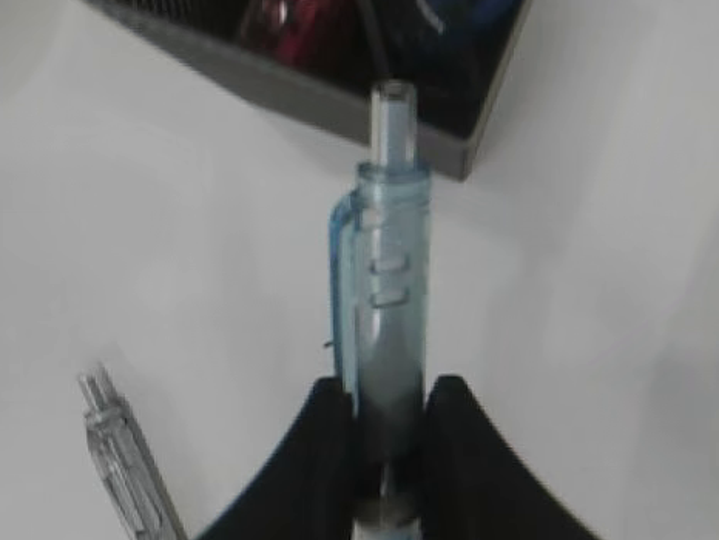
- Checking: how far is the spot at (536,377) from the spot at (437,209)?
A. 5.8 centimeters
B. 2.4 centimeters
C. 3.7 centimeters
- A. 5.8 centimeters
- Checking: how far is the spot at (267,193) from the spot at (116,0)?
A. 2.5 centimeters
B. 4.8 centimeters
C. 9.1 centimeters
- C. 9.1 centimeters
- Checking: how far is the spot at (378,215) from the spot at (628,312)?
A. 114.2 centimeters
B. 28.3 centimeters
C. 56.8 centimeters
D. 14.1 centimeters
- D. 14.1 centimeters
